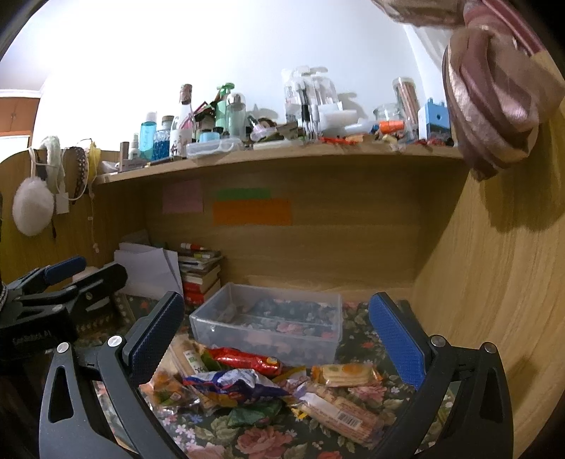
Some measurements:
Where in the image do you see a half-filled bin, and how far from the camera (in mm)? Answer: I can't see the half-filled bin here.
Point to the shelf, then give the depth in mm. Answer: <283, 157>, 280 millimetres
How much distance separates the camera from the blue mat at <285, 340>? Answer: I don't see a blue mat.
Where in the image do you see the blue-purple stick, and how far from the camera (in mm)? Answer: There isn't a blue-purple stick in this view.
